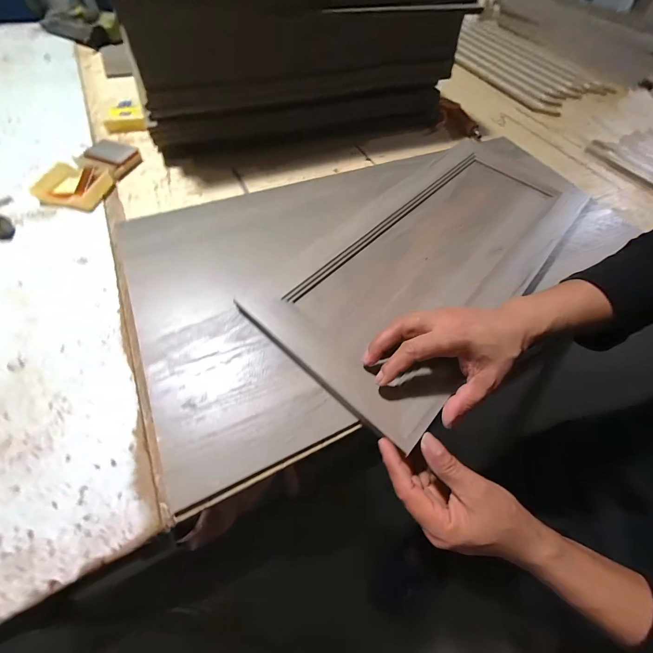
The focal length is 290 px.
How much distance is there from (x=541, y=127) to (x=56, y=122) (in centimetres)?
95.3

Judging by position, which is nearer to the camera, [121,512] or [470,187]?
[121,512]

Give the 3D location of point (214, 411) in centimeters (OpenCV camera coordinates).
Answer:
(-10.5, 8.0, 27.6)

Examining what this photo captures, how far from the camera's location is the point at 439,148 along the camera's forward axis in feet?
1.85

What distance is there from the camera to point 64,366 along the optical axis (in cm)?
29.2

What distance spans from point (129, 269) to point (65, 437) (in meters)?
0.19

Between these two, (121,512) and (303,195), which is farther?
(303,195)

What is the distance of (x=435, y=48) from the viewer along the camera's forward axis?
20.01 inches

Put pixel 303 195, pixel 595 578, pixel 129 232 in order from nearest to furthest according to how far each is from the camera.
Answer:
pixel 595 578 < pixel 129 232 < pixel 303 195

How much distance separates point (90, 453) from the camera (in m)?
0.25

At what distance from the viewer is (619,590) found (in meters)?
0.22

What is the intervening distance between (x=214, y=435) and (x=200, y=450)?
16 millimetres

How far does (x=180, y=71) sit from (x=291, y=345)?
0.40m

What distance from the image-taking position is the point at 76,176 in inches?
17.09

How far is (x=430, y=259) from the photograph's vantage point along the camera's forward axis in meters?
0.40

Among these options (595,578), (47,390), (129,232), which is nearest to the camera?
(595,578)

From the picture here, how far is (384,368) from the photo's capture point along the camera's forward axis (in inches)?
10.44

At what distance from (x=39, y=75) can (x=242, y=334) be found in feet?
2.47

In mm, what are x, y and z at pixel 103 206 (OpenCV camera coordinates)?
(-310, -167, 411)

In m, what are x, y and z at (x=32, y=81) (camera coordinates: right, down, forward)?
(-0.571, -0.477, 0.573)

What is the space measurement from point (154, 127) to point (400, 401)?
1.688 ft

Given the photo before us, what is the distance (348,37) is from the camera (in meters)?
0.44

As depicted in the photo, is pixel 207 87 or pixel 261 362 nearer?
pixel 261 362
